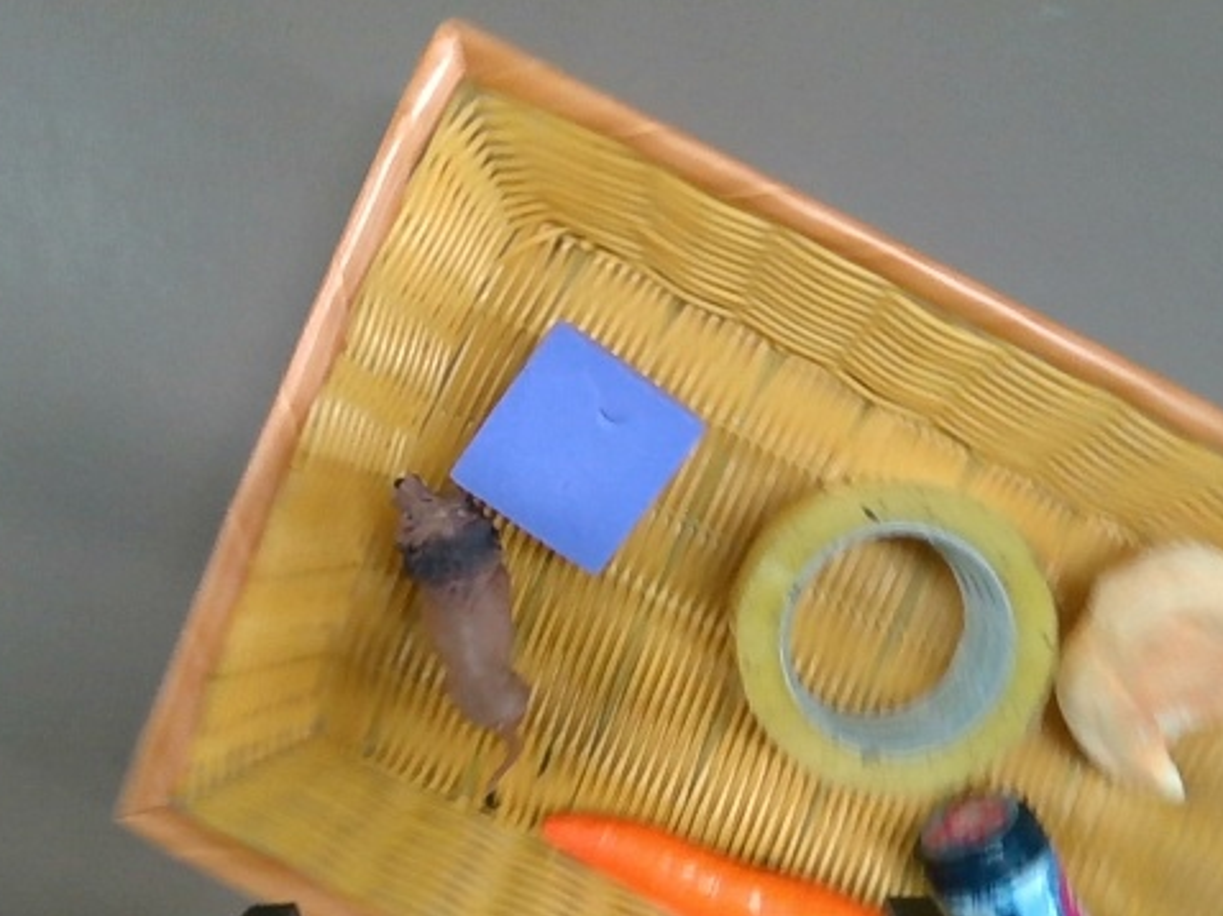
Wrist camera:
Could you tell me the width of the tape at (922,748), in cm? 11.2
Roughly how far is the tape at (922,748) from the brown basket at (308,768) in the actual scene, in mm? 225
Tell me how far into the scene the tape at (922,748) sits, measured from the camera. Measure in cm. 35.0
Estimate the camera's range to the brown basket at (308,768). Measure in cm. 36.8
